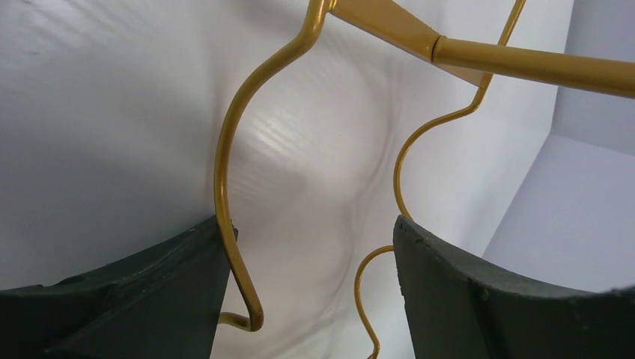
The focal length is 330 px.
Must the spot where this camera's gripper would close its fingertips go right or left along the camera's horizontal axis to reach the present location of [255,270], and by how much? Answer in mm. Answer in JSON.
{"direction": "left", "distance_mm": 33}

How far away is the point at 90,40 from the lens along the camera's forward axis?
0.09 metres

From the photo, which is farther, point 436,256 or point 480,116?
point 480,116

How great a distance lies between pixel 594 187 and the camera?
2.529 feet

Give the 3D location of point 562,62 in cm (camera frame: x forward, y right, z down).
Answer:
(10.0, 7.5, -3.8)

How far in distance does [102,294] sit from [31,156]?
56 millimetres

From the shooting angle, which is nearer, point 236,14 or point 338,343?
point 236,14

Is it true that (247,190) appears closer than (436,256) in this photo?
No

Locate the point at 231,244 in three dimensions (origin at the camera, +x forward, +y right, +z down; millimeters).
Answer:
(138, -39, 26)

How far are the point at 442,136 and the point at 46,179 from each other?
0.29 metres

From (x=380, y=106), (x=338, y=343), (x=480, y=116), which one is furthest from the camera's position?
(x=480, y=116)

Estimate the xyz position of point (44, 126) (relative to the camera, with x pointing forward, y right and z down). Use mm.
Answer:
(91, -78, -16)

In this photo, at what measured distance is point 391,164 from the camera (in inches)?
9.93

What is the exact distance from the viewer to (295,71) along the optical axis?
14.8cm

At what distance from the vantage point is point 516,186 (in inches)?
29.66

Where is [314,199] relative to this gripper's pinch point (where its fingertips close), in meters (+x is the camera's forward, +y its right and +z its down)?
(0.048, 0.000, -0.007)

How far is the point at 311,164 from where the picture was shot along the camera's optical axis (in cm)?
18.2

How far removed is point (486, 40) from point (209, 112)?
27.4 cm

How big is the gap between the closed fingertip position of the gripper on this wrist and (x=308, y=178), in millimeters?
41

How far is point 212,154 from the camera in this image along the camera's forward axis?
0.13m

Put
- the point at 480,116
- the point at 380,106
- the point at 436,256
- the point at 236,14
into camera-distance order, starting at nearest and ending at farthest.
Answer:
the point at 436,256 → the point at 236,14 → the point at 380,106 → the point at 480,116

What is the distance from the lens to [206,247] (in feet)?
0.38

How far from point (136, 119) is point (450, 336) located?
11.4 cm

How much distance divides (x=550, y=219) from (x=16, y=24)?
96.8cm

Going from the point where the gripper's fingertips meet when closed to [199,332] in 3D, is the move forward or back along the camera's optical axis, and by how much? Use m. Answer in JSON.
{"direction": "back", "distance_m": 0.040}

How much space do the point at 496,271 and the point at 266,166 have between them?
109 millimetres

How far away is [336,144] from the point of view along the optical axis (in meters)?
0.19
